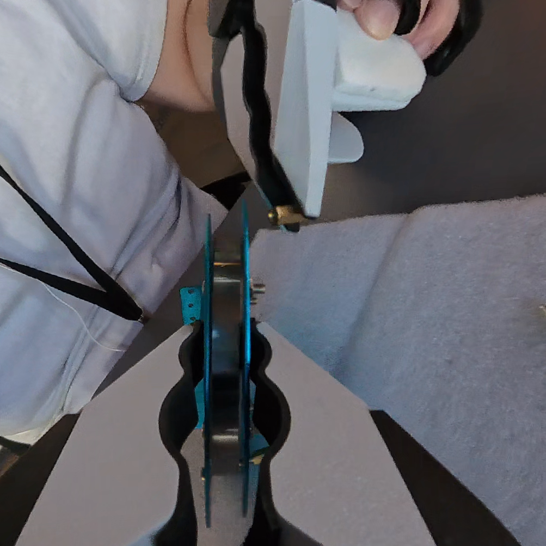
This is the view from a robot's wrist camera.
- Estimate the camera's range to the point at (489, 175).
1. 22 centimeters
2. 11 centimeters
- 1.
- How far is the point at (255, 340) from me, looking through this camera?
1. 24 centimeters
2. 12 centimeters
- 2.
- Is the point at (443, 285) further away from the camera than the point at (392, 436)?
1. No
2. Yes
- 2.
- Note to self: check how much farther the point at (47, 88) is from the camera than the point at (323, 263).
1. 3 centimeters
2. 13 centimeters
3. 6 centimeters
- 2.
